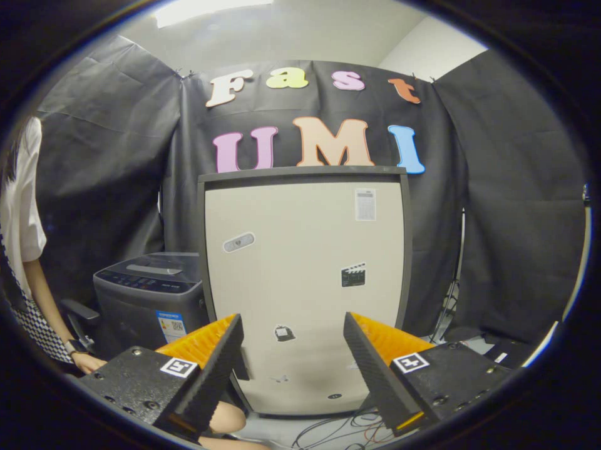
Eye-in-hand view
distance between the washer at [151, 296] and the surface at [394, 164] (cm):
94.9
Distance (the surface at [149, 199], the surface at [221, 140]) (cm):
43.9
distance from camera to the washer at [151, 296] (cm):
25.9
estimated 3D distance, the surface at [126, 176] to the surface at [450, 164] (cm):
143.7
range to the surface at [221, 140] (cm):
77.5
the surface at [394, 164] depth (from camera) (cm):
78.2
